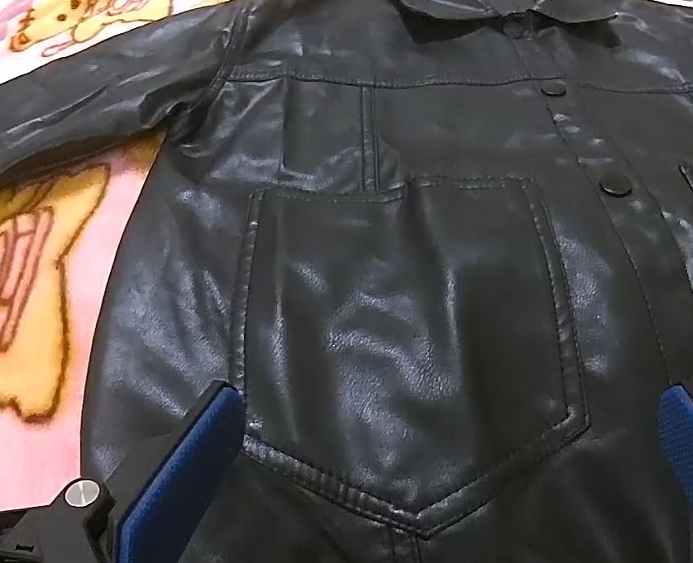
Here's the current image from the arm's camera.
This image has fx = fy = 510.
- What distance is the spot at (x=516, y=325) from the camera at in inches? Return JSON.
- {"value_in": 7.1}
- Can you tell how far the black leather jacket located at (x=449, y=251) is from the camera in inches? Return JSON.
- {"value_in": 7.8}
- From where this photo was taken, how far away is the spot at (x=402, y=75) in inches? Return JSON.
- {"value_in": 12.4}
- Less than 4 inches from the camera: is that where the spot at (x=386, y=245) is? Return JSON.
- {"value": false}
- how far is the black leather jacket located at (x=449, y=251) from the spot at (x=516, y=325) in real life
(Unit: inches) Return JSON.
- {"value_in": 1.6}
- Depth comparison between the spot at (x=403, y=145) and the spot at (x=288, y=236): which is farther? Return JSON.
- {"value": "spot at (x=403, y=145)"}
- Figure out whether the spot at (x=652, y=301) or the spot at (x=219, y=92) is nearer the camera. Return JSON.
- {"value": "spot at (x=652, y=301)"}
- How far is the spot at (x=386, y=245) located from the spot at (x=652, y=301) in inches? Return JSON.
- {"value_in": 4.4}
